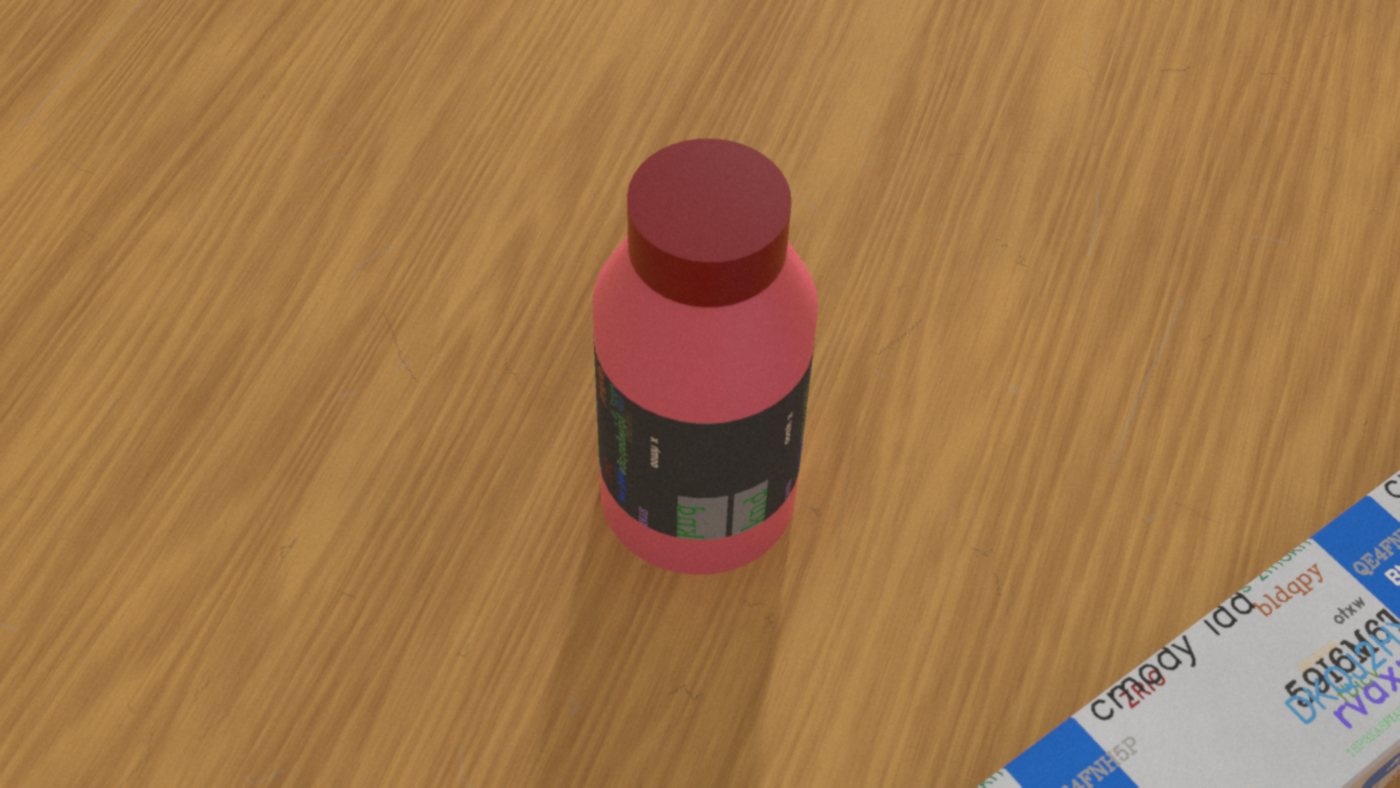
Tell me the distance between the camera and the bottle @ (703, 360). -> about 13.3 inches
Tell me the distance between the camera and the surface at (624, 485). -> about 15.0 inches
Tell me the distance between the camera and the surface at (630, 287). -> about 13.4 inches
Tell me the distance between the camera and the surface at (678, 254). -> about 12.7 inches
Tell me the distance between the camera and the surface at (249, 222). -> about 17.8 inches
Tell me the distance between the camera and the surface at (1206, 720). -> about 13.1 inches
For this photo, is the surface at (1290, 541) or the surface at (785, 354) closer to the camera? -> the surface at (785, 354)
